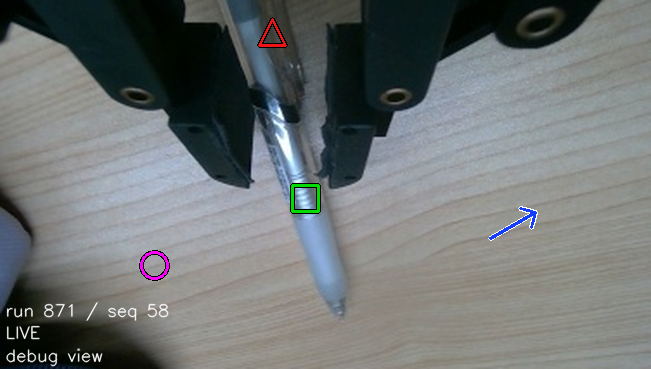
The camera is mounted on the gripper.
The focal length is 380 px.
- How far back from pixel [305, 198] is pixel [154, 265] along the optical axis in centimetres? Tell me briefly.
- My estimate is 4.1 cm.
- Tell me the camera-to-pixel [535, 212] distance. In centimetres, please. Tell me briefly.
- Depth: 13.0 cm.
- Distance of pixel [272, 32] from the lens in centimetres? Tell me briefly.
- Its depth is about 8.9 cm.
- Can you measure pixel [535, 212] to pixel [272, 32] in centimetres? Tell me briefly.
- Best guess: 10.5 cm.
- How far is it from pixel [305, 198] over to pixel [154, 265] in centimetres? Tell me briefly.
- ~7.8 cm
